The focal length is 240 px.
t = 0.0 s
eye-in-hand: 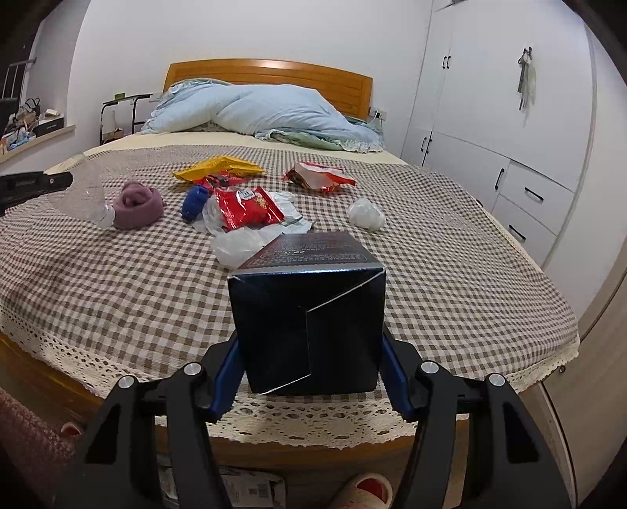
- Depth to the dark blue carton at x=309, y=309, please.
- Depth: 8.7 cm.
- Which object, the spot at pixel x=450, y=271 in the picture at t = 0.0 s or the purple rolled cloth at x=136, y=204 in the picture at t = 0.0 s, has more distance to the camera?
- Looks like the spot at pixel x=450, y=271 in the picture at t = 0.0 s.
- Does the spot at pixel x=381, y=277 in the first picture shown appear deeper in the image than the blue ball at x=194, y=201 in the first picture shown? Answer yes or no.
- no
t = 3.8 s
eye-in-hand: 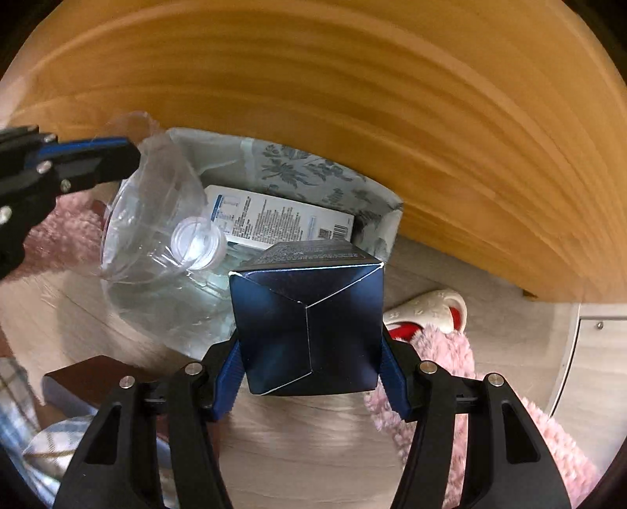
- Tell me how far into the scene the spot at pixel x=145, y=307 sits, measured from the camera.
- I'd say 20.4 cm.
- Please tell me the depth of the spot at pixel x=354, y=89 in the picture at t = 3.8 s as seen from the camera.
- 11.1 cm from the camera.
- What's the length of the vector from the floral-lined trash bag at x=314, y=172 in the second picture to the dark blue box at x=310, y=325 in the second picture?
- They're about 16.0 cm apart.
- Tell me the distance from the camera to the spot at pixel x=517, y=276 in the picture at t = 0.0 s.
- I'd say 34.1 cm.
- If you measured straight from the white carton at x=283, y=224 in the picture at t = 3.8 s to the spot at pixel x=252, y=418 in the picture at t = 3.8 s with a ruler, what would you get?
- The distance is about 32.9 cm.
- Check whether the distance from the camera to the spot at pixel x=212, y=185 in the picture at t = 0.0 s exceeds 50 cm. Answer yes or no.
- no
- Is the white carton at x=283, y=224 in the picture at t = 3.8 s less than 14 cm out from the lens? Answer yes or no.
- no
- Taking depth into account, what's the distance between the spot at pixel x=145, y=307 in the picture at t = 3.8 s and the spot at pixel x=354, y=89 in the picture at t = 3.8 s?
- That's roughly 26.2 cm.
